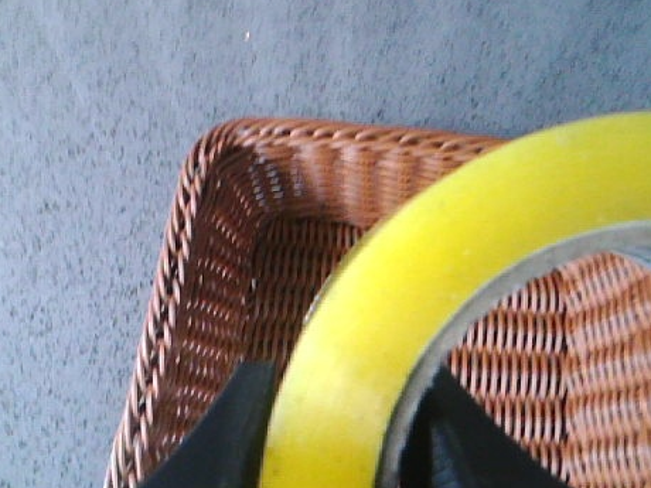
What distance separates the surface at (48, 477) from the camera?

0.369 metres.

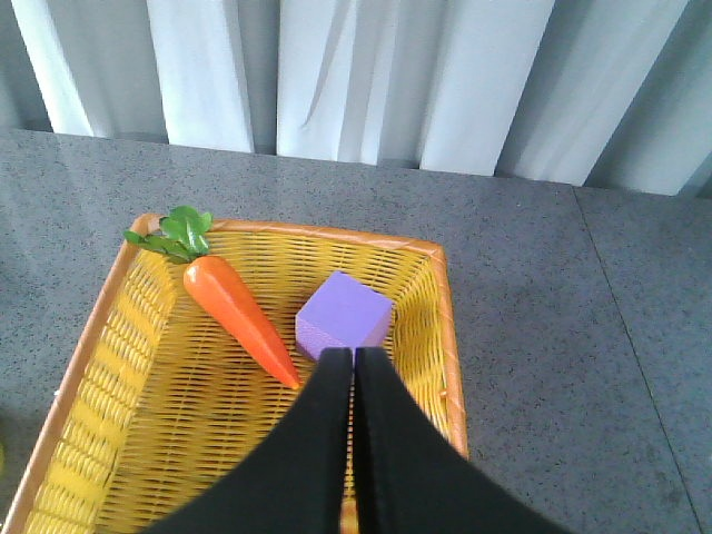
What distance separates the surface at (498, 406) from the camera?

0.494 metres.

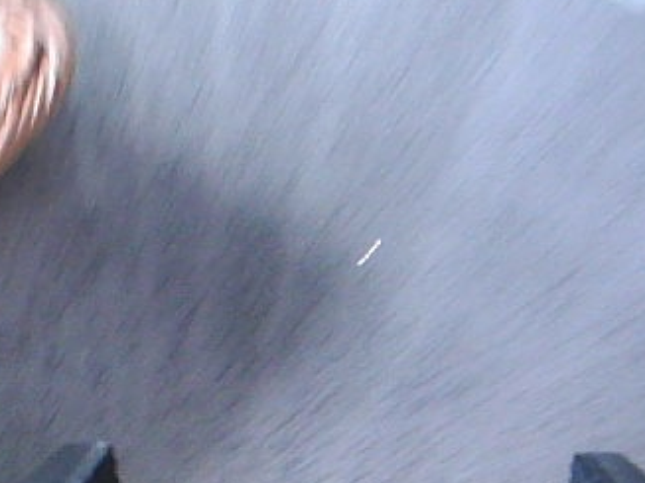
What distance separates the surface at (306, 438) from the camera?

0.355 metres.

